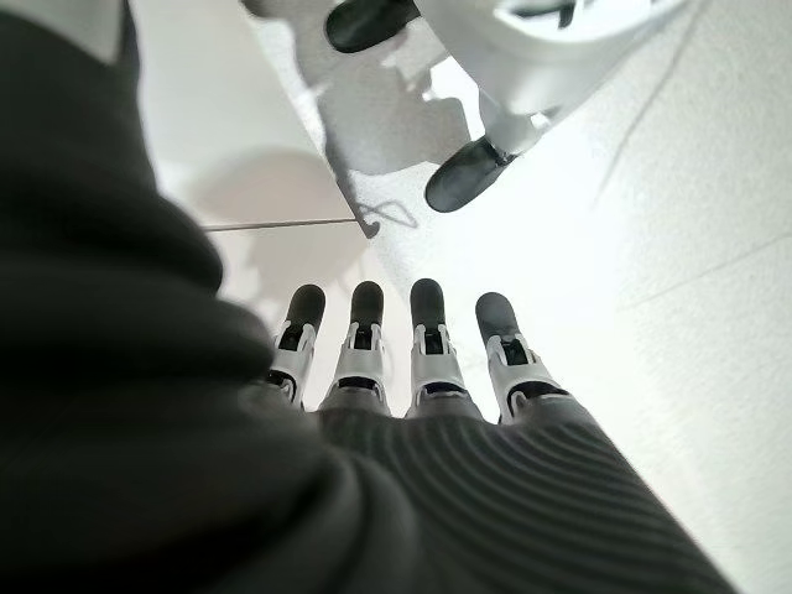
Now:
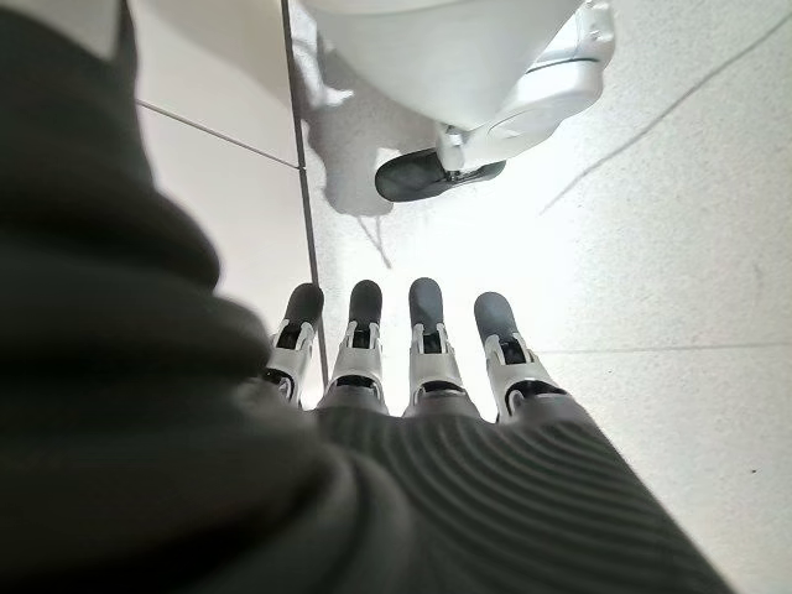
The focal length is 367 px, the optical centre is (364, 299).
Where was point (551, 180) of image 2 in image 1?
[600, 117]
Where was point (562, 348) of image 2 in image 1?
[691, 275]
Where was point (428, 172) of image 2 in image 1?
[479, 167]
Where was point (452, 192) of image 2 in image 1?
[503, 174]
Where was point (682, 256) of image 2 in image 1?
[772, 131]
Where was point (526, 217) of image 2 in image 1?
[591, 163]
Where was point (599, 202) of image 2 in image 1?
[661, 116]
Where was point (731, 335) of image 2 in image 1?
out of view
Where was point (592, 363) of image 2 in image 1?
[730, 276]
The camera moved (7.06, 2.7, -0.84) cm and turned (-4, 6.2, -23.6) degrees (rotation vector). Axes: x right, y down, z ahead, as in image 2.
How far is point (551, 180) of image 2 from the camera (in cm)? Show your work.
In image 1: (600, 117)
Lens distortion: small
Without the rotation = (600, 117) rotated by (4, -6.2, 23.6) degrees = (608, 198)
Disparity in x = 608 - 551 = 57 px
Pixels from centre = 608 - 364 = 244 px
Depth = (focal length · move right - pixels from centre · move ahead) / disparity = (367 · 7.06 - 244 · (-0.84)) / 57 = (2591.02 - (-204.96)) / 57 = 2795.98 / 57 = 49.1 cm
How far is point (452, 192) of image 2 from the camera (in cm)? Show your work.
In image 1: (503, 174)
Lens distortion: small
Without the rotation = (503, 174) rotated by (4, -6.2, 23.6) degrees = (505, 209)
Disparity in x = 505 - 452 = 53 px
Pixels from centre = 505 - 364 = 141 px
Depth = (focal length · move right - pixels from centre · move ahead) / disparity = (367 · 7.06 - 141 · (-0.84)) / 53 = (2591.02 - (-118.44)) / 53 = 2709.46 / 53 = 51.1 cm
